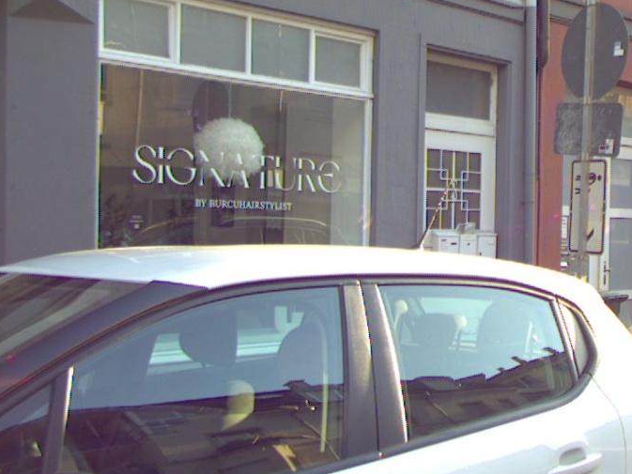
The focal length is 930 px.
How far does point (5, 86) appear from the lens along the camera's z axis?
627cm

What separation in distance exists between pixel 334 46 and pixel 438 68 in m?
2.06

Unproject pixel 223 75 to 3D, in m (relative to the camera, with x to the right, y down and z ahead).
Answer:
(-0.66, -1.14, 6.95)

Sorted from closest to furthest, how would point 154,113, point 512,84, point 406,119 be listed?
point 406,119
point 512,84
point 154,113

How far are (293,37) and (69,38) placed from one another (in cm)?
207

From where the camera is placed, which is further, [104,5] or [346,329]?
[104,5]

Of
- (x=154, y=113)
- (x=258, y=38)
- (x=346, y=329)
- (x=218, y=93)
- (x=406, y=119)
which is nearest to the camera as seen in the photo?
(x=346, y=329)

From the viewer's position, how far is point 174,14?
266 inches

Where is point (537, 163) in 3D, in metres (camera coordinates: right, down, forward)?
(2.13, -0.67, 8.73)

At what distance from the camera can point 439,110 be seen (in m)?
8.36

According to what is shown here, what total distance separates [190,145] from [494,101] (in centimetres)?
333

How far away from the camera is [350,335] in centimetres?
378

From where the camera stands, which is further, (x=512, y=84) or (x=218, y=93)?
(x=218, y=93)

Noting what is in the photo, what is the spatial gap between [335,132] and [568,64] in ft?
9.10

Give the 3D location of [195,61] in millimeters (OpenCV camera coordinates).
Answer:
(-836, -1212, 6825)

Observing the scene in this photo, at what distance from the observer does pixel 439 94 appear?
962cm

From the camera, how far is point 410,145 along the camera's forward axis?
794 cm

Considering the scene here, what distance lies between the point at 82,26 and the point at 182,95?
4.84 metres

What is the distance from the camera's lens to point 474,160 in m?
9.18

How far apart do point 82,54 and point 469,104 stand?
4228 millimetres

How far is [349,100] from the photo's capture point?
811cm

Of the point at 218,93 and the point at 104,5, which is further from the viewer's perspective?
the point at 218,93

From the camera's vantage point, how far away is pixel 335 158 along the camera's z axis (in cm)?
832
